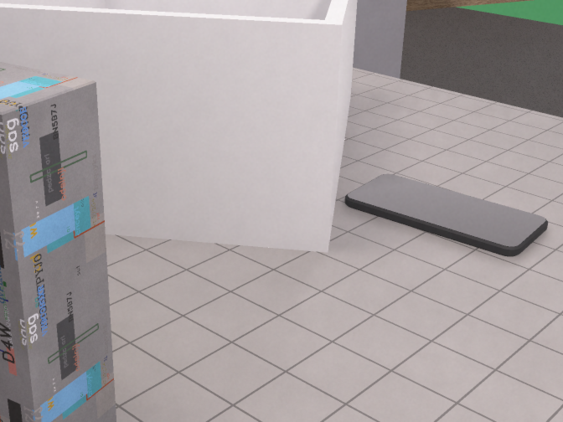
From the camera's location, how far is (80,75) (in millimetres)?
599

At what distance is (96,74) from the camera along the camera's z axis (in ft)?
1.959

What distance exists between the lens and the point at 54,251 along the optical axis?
365 millimetres

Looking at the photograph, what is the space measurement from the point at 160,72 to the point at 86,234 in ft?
0.773

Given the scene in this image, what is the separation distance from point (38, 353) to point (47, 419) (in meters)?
0.037

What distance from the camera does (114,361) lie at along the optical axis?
0.497 metres

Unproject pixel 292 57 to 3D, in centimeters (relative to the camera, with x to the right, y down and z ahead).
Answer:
(0.8, -10.4, 57.6)

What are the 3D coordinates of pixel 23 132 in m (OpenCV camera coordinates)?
(-0.102, -0.031, 0.332)

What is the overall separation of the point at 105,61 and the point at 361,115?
15.90 inches

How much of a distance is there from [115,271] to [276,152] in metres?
0.142

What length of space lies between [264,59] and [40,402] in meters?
0.292

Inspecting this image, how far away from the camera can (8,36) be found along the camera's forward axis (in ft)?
1.946

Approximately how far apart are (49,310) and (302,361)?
7.15 inches

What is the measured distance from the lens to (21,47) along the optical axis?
0.595 m

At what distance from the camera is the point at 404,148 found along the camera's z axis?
0.845 m

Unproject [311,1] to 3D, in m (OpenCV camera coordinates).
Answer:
(0.033, -0.233, 0.943)

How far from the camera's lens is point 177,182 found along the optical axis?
0.625m

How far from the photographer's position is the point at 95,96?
36.5 centimetres
